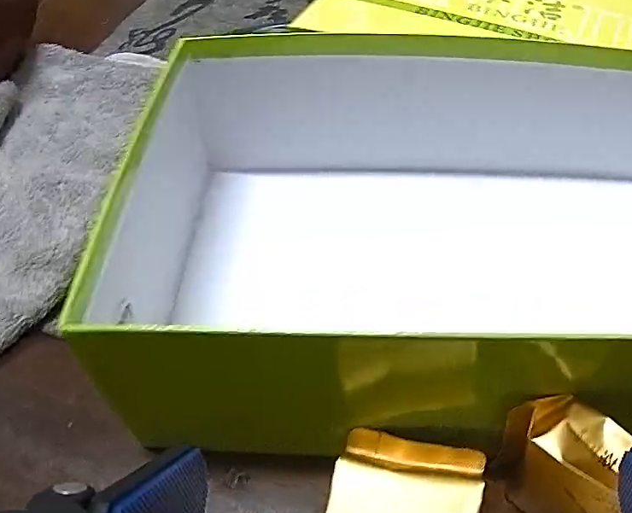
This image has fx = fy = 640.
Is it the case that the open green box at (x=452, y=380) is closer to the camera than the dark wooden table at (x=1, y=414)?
Yes

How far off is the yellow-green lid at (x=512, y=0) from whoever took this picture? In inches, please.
I'd estimate 17.6 in.

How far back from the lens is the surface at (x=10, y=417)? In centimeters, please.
Around 28.8 cm.

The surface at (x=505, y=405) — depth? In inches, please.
I'd estimate 8.6 in.

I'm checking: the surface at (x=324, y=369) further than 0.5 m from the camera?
No

